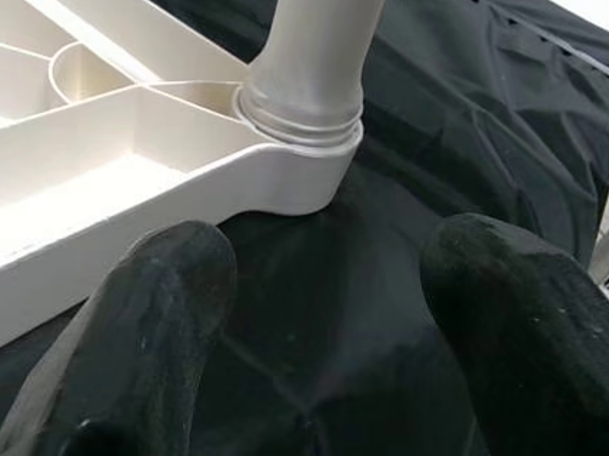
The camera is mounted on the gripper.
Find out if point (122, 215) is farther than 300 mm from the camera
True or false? false
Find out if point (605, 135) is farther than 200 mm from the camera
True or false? true
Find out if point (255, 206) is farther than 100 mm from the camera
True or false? true
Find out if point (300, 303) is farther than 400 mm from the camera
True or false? false
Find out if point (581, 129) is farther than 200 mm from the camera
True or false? true
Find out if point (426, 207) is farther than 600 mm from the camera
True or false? false
